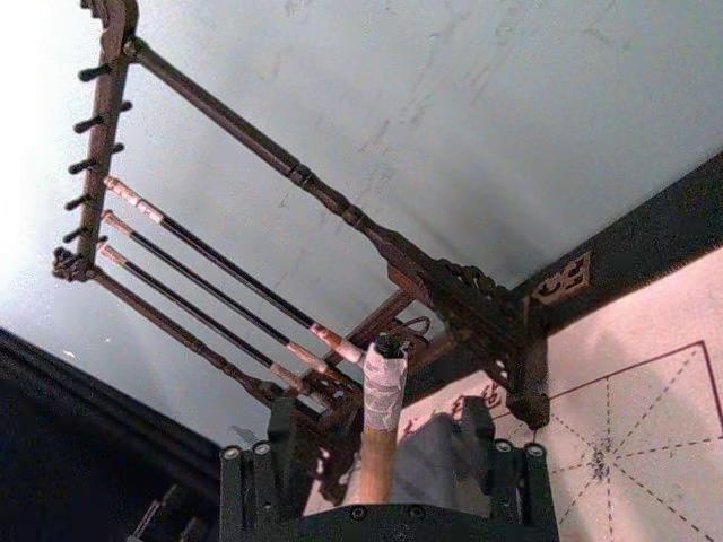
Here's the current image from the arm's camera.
Could you check if pixel (488,370) is closer to the camera than 0.1 meters?
1: No
2: Yes
1
Verify: pixel (420,229) has smaller depth from the camera than pixel (368,232).
1: No
2: Yes
1
What depth would a depth sensor at the camera report for pixel (337,157)?
1: 0.386 meters
2: 0.649 meters
1
Depth reading at pixel (510,343)?
1: 0.165 meters
2: 0.095 meters
3: 0.288 meters
3
From where the camera sits, does pixel (73,95) lie nearer than pixel (696,479)?
1: Yes
2: No
2
